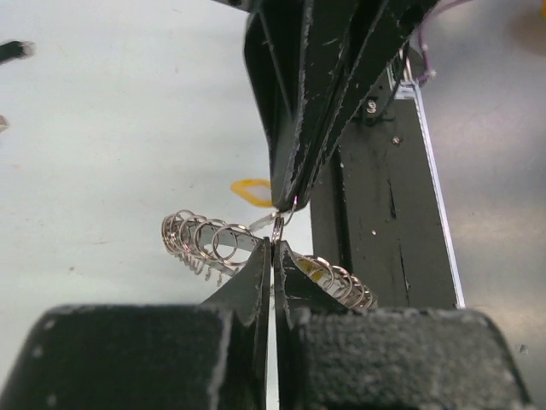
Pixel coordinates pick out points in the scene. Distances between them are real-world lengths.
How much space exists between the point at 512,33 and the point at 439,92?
202mm

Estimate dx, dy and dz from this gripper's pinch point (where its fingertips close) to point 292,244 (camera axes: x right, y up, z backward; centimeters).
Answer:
(2.0, -2.3, -21.9)

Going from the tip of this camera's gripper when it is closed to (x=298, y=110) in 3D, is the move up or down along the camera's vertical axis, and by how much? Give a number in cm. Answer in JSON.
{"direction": "up", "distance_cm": 5.2}

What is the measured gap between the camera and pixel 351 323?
34mm

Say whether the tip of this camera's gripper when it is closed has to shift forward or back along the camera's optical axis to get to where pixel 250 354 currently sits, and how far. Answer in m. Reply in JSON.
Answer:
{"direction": "back", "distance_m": 0.097}

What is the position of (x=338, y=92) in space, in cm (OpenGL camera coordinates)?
(2.2, 4.0, -11.5)

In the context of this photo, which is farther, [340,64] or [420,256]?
[420,256]

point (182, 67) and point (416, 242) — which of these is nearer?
point (416, 242)

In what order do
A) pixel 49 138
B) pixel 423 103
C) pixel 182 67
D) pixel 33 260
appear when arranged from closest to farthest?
1. pixel 33 260
2. pixel 49 138
3. pixel 182 67
4. pixel 423 103

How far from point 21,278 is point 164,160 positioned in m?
0.181

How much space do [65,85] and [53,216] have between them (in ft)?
0.546

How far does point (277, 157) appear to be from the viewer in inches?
5.35

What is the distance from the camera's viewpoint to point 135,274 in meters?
0.333

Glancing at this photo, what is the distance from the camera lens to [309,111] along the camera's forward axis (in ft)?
0.383

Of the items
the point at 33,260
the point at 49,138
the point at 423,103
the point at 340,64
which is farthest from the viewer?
the point at 423,103

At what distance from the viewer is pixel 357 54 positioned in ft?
0.361

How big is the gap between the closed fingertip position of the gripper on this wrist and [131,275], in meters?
0.238

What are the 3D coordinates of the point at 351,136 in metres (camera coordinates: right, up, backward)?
(0.097, 0.090, -0.424)

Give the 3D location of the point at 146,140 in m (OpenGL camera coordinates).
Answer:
(-0.151, 0.078, -0.387)

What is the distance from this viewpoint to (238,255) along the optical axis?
0.349 meters

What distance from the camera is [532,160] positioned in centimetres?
45.2

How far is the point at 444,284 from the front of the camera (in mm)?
371

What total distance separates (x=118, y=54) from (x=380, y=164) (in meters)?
0.362

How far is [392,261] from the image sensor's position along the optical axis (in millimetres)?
373

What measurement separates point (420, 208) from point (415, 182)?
35 mm

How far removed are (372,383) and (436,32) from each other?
2.007 ft

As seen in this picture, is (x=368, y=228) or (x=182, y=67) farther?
(x=182, y=67)
